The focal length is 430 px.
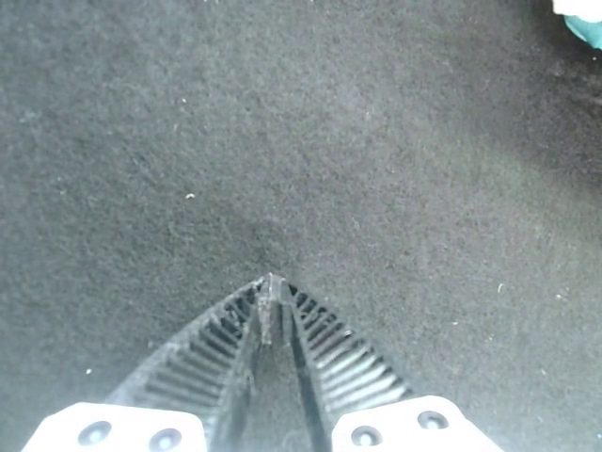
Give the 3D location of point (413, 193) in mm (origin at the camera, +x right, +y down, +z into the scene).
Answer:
(37, -8, 136)

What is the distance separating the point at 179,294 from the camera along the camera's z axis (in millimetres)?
125

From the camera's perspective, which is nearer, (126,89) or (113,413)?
(113,413)

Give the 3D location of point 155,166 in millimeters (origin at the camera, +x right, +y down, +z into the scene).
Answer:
(-41, -16, 126)

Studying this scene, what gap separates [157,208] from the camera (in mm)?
125

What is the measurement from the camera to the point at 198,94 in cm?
12.9

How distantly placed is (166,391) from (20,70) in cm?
10.3

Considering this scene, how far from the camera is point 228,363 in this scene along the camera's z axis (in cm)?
9.2

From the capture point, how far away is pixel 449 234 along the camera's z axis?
0.450ft

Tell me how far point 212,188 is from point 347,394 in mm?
71

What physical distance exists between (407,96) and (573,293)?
8.5 centimetres

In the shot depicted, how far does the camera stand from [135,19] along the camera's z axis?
0.423 feet

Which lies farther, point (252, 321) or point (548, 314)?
point (548, 314)

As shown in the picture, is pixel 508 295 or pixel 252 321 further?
pixel 508 295

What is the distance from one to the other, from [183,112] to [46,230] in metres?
0.051

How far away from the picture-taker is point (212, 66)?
13.0 cm

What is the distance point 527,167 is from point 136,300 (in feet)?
0.431

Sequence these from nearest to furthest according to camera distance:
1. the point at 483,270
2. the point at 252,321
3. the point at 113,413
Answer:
the point at 113,413 → the point at 252,321 → the point at 483,270

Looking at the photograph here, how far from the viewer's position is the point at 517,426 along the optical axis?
13.4 centimetres

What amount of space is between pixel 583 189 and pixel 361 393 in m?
0.115

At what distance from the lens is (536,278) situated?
5.53 inches

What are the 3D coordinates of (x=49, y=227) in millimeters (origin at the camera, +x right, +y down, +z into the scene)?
(-70, 2, 121)

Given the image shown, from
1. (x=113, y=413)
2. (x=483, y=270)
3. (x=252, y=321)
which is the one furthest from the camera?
(x=483, y=270)
